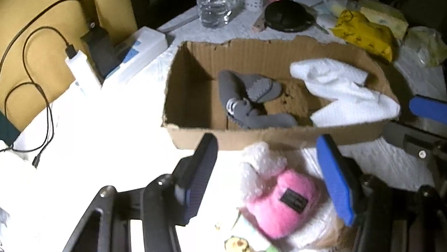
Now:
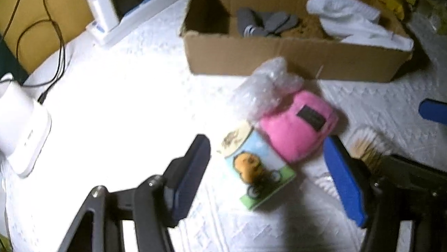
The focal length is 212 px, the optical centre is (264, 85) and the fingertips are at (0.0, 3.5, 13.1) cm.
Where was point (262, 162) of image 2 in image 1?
[249, 244]
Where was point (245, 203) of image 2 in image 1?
out of view
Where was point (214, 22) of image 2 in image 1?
[196, 86]
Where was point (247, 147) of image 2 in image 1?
[235, 232]
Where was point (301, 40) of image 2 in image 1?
[283, 128]
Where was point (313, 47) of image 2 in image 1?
[295, 133]
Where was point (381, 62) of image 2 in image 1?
[366, 131]
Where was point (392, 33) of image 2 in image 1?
[379, 94]
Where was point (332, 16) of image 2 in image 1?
[317, 81]
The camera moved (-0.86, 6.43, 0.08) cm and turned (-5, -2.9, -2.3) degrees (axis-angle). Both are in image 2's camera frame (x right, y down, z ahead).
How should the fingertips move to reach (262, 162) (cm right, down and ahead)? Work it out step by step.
In image 1: (249, 244)
Lens distortion: too large to triangulate
Depth ≈ 15.5 cm
Right of the camera ≈ -0.2 cm
Down from the camera ≈ 5.9 cm
Offset = (right, down, depth) − fingertips = (-0.2, 5.9, 15.5) − (0.0, 3.5, 13.1) = (-0.2, 2.4, 2.4) cm
Would the fingertips close on that exact spot? no
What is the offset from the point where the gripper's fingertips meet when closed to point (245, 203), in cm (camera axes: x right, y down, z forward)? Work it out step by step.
In image 1: out of view, so can't triangulate
Depth ≈ 13.5 cm
Right of the camera ≈ -1.4 cm
Down from the camera ≈ 8.5 cm
Offset = (right, down, depth) − fingertips = (-1.4, 8.5, 13.5) − (0.0, 3.5, 13.1) = (-1.4, 5.0, 0.4) cm
Would the fingertips close on that exact spot? no
